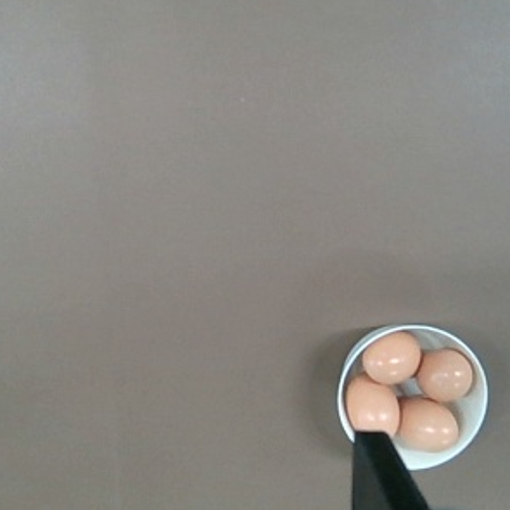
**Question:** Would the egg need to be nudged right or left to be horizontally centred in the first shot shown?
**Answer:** left

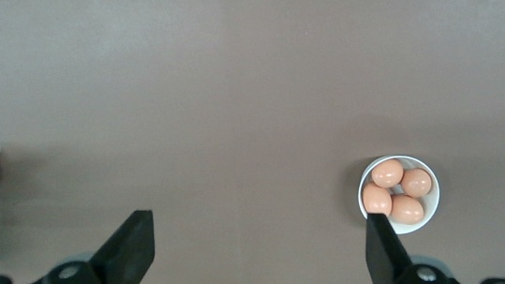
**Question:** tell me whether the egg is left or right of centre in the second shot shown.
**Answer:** right

